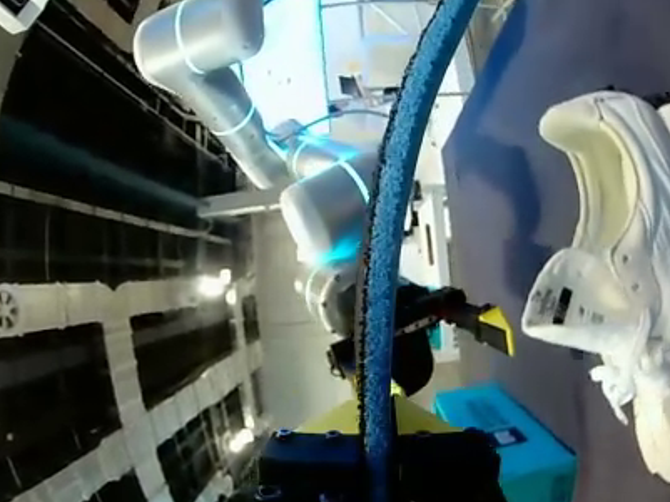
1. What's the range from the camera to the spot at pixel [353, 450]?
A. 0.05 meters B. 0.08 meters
B.
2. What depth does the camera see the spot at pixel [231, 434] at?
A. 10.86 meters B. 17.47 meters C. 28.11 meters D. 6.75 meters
D.
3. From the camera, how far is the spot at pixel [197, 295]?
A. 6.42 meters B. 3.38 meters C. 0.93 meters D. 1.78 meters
A.
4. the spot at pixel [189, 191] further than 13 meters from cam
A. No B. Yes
A.
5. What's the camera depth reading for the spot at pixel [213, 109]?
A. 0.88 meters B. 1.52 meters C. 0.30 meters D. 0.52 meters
D.
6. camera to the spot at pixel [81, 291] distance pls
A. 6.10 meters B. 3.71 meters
B.
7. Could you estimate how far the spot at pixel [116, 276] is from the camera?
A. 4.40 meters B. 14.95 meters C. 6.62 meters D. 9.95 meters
A.
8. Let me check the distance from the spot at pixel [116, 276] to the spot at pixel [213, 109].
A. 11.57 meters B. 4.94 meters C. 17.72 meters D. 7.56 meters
B.
